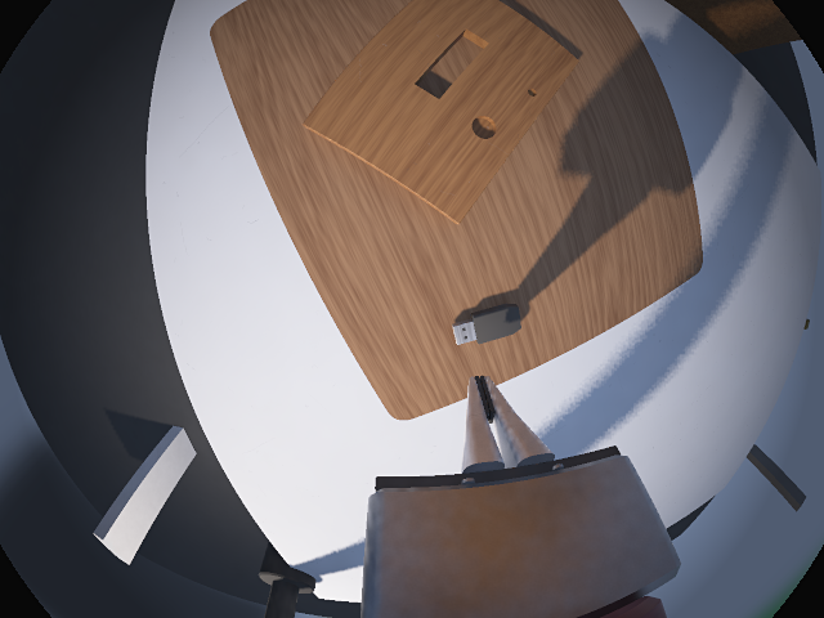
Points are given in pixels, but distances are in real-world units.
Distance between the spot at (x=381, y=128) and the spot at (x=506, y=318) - 4.8 in
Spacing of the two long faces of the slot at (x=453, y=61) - 0.6 in
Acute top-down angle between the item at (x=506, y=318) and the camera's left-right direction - 15°
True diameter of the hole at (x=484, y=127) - 0.5 in
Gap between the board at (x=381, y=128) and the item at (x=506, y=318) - 2.0 in
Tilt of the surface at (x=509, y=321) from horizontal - 2°
